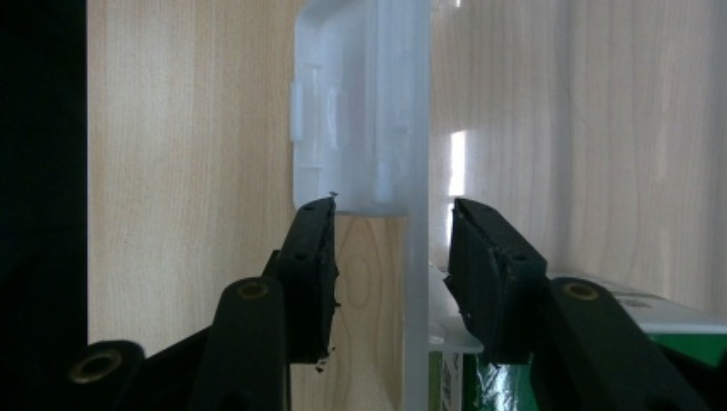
point (263, 28) camera distance	177 millimeters
point (228, 221) distance from lens	178 millimeters
point (74, 129) → point (102, 211) length	65 millimeters
